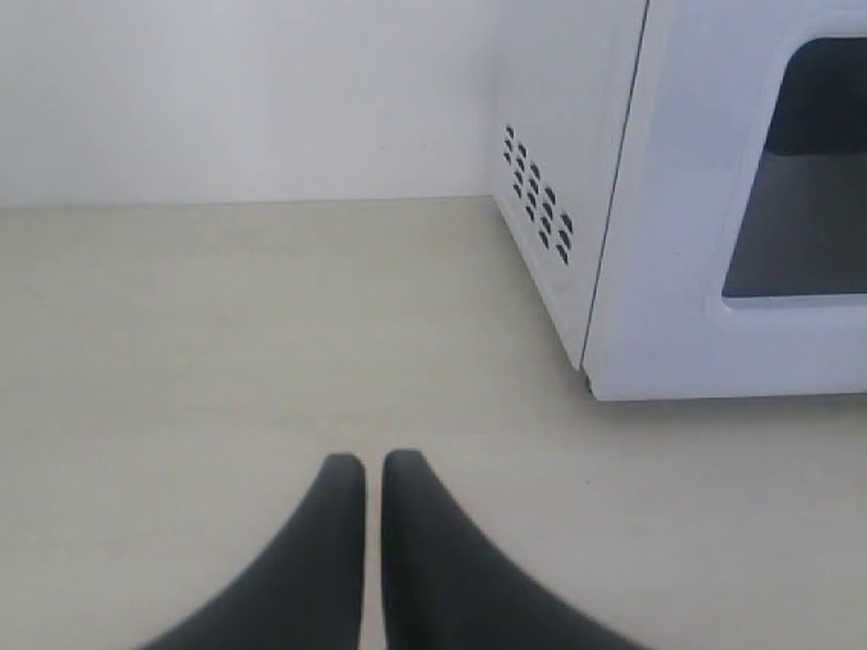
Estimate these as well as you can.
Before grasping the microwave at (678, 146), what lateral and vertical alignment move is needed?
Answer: 0.129 m to the right, 0.033 m up
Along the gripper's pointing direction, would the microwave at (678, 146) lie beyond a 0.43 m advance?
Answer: no
